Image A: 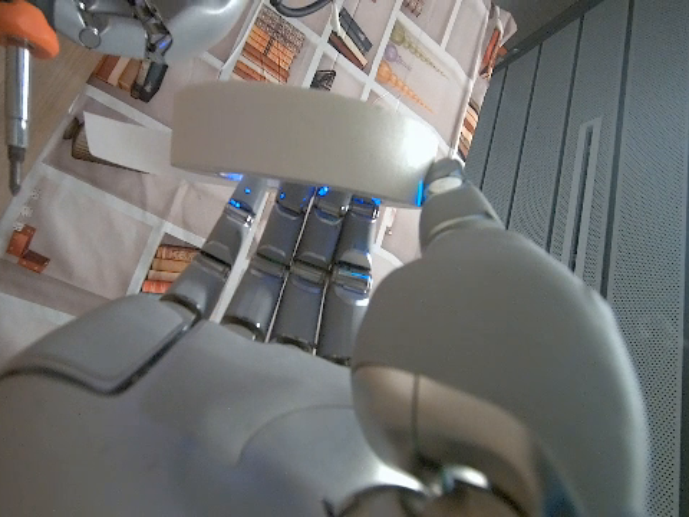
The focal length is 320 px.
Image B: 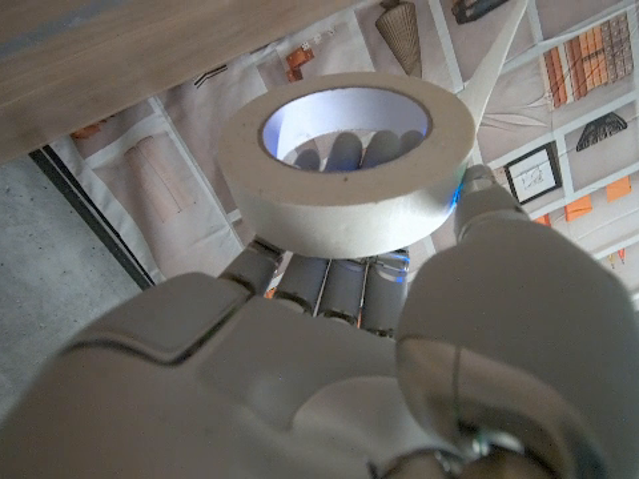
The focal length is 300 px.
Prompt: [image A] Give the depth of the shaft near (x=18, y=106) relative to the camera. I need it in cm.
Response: 15.3 cm.

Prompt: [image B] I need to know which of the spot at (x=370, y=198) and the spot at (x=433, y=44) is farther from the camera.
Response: The spot at (x=433, y=44).

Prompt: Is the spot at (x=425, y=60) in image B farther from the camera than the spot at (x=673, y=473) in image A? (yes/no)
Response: No.

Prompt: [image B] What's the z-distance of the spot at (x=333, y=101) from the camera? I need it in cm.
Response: 16.0 cm.

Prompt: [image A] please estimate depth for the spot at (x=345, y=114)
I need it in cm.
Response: 9.2 cm.

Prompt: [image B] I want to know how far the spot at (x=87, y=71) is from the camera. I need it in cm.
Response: 39.2 cm.

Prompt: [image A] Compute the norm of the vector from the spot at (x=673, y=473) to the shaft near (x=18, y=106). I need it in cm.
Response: 143.6 cm.

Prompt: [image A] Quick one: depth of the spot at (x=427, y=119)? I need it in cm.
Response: 90.9 cm.

